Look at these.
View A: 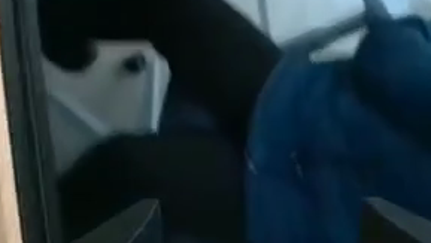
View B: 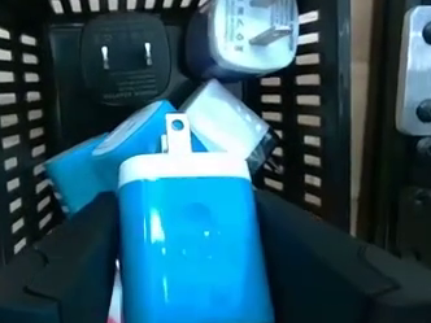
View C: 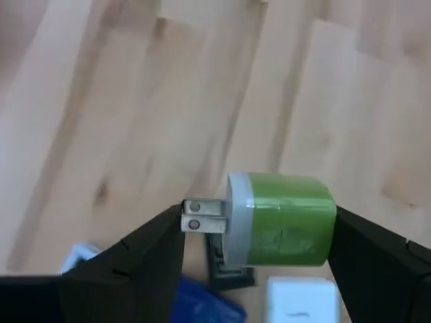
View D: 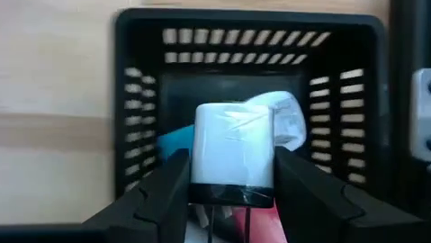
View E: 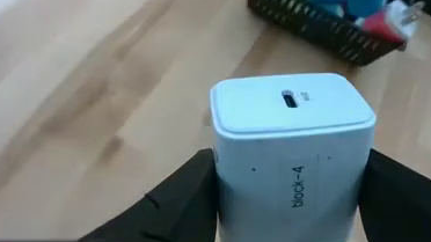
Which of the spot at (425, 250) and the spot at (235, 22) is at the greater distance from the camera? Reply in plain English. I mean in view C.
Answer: Between the spot at (425, 250) and the spot at (235, 22), the one lying at greater depth is the spot at (235, 22).
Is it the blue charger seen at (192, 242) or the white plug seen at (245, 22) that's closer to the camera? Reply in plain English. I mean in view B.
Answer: Comparing the blue charger seen at (192, 242) and the white plug seen at (245, 22), the smaller distance from the camera belongs to the blue charger.
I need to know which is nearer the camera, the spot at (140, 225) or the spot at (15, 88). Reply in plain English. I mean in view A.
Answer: Of the spot at (15, 88) and the spot at (140, 225), the one nearer the lens is the spot at (140, 225).
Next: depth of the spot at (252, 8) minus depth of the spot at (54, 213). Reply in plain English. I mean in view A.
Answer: Along the optical axis, the spot at (252, 8) is offset behind the spot at (54, 213) by 142 centimeters.
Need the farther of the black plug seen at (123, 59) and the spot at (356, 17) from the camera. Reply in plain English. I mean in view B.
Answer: For the black plug seen at (123, 59) versus the spot at (356, 17), the deeper object is the spot at (356, 17).
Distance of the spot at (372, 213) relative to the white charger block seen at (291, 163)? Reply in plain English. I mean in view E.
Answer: Measured point to point, the white charger block seen at (291, 163) and the spot at (372, 213) are 3 centimeters apart.
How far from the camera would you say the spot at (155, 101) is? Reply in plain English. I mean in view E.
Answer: The depth at the spot at (155, 101) is 29 centimeters.
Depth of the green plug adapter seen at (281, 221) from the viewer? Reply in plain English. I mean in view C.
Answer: From where the picture was taken, the green plug adapter seen at (281, 221) is about 8 centimeters away.
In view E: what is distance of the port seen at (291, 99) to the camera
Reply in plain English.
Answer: The z-distance from the camera to the port seen at (291, 99) is 9 centimeters.
